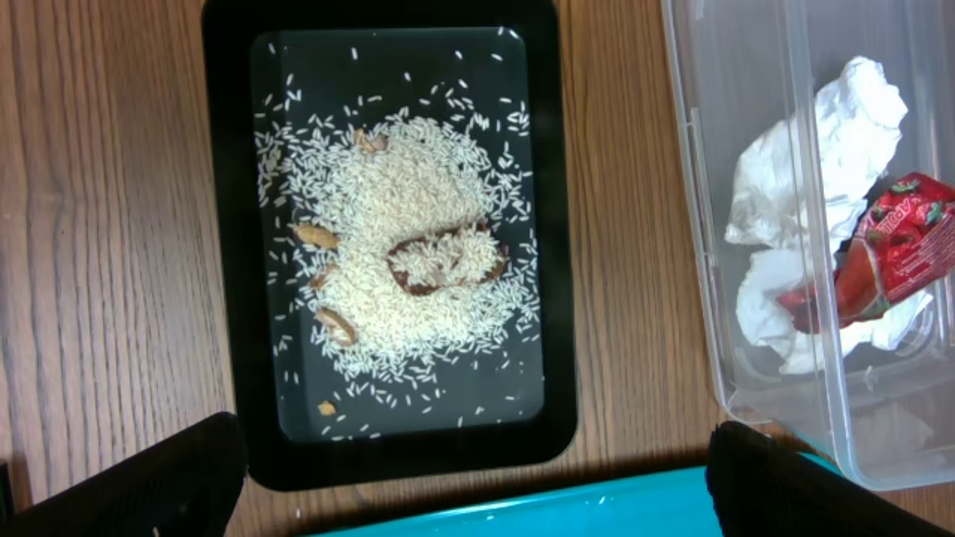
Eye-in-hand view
Q: Along the approach vector, what's the offset from the TCP to the shiny red wrapper at (900, 258)?
(1) 25 mm
(2) 102 mm
(3) 51 mm
(4) 205 mm
A: 4
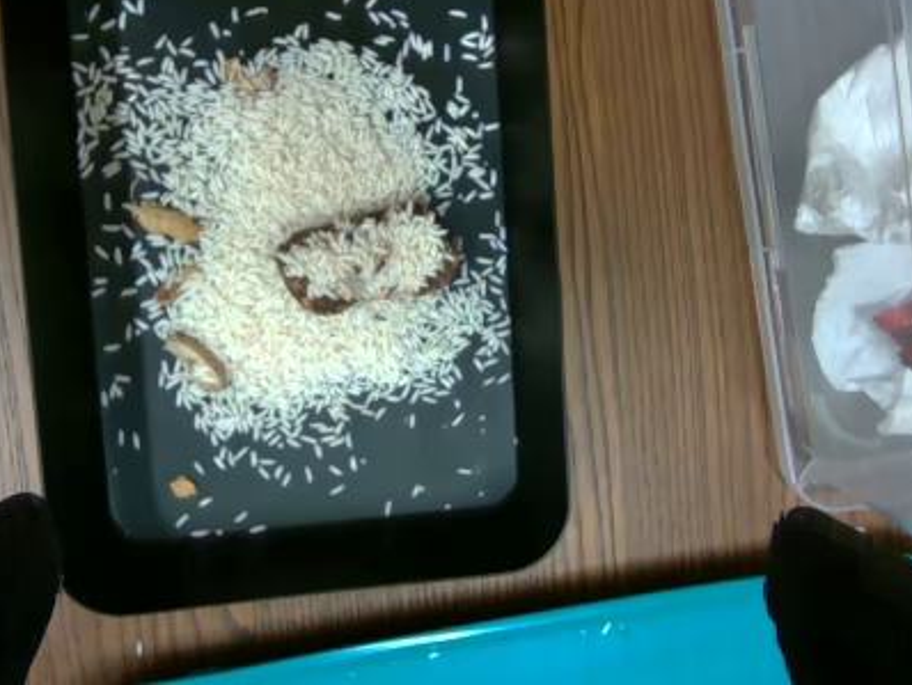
Q: Along the approach vector, what's the offset from the TCP to the black tray at (484, 523)?
(1) 165 mm
(2) 79 mm
(3) 343 mm
(4) 38 mm
A: 1
